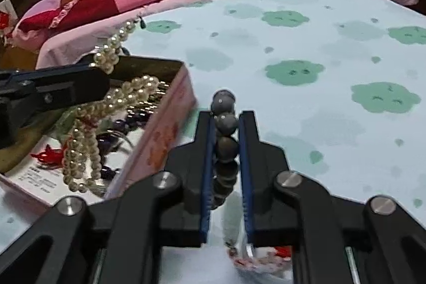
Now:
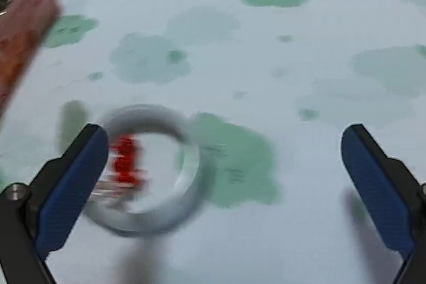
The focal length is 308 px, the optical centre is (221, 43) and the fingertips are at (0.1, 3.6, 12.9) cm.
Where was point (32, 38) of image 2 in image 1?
[176, 128]
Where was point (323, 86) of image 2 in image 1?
out of view
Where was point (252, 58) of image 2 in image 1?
[375, 158]
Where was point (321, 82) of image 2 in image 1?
[425, 176]
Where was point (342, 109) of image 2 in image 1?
out of view
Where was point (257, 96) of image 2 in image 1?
[381, 189]
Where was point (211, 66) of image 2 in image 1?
[344, 165]
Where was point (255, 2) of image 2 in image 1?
[373, 109]
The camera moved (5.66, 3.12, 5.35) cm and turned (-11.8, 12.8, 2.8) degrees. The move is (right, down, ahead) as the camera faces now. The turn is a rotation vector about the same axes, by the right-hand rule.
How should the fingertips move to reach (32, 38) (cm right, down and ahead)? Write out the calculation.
In image 1: (176, 128)
Lens distortion: too large to triangulate
Depth by eye ~ 22.9 cm
Right of the camera ~ -16.2 cm
Down from the camera ~ -0.4 cm
From the fingertips = (right, down, depth) - fingertips = (-16.2, -0.4, 22.9) - (0.1, 3.6, 12.9) = (-16.3, -4.0, 10.0) cm
Would the fingertips close on that exact spot? no
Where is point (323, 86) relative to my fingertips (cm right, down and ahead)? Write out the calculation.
In image 1: out of view, so can't triangulate
Depth by eye ~ 17.5 cm
Right of the camera ~ 6.1 cm
Down from the camera ~ 2.6 cm
From the fingertips = (right, down, depth) - fingertips = (6.1, 2.6, 17.5) - (0.1, 3.6, 12.9) = (6.0, -1.0, 4.6) cm
Would the fingertips close on that exact spot? no
